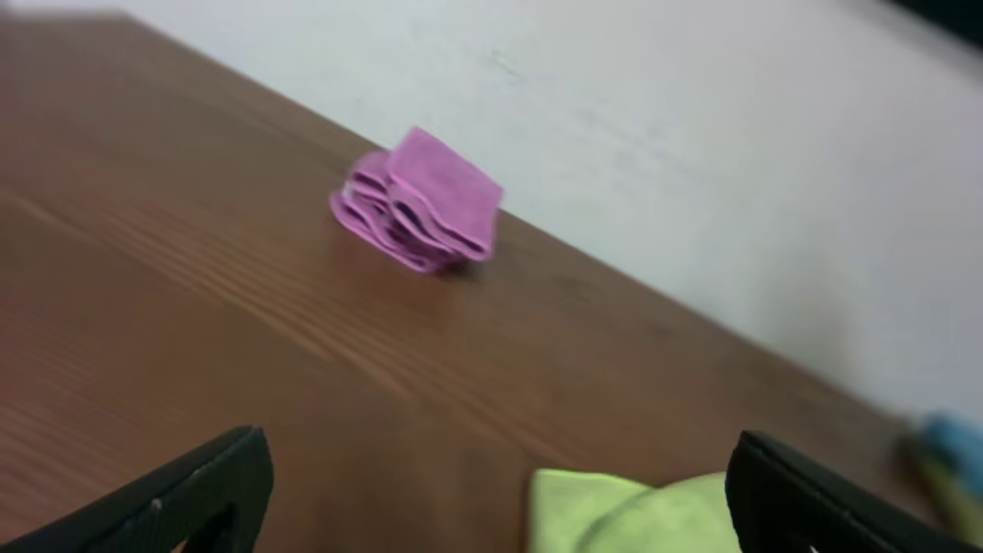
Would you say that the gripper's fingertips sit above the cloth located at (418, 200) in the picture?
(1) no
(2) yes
1
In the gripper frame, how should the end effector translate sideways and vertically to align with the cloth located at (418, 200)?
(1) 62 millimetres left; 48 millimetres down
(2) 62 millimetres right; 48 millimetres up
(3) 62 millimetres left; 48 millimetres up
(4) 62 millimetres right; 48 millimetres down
1
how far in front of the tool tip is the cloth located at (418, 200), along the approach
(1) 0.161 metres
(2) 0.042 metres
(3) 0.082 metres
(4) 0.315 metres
4
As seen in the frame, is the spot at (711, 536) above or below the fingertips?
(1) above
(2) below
2
